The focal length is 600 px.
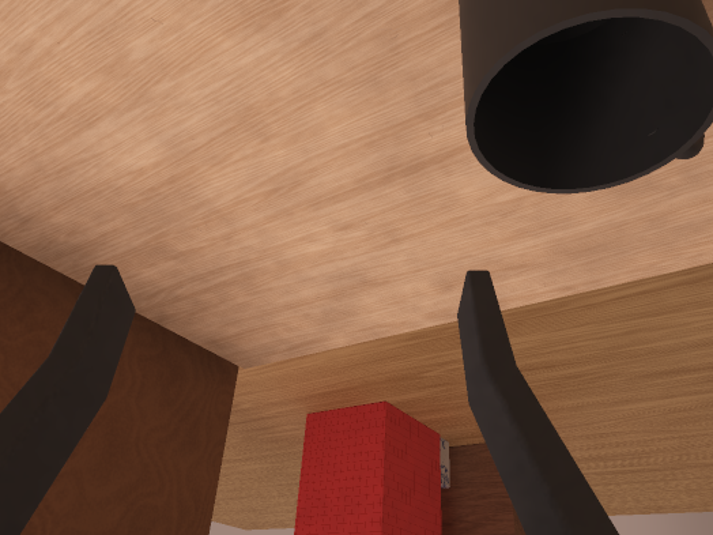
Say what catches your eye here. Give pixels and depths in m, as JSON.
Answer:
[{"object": "mug", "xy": [587, 74], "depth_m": 0.289}]

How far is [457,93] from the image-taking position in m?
0.34

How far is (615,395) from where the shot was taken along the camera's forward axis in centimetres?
234.1

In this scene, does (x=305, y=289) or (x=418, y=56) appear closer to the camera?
(x=418, y=56)

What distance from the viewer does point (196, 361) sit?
0.69 metres

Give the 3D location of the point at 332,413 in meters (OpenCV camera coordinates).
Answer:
(-0.107, 0.653, 2.679)

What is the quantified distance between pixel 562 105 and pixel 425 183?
14.0cm

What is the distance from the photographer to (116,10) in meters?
0.31

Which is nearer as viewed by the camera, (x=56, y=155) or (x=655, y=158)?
(x=655, y=158)

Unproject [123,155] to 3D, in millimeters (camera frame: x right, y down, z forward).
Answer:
(-161, -77, 407)

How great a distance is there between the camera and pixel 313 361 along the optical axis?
2.24 m

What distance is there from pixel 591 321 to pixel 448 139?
64.31 inches

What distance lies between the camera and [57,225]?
0.48 metres

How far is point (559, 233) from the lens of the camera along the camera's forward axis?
454 millimetres

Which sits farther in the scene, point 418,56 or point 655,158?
point 418,56

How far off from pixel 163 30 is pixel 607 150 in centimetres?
23.5

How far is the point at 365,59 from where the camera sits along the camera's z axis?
1.076 ft

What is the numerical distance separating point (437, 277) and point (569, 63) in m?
0.25
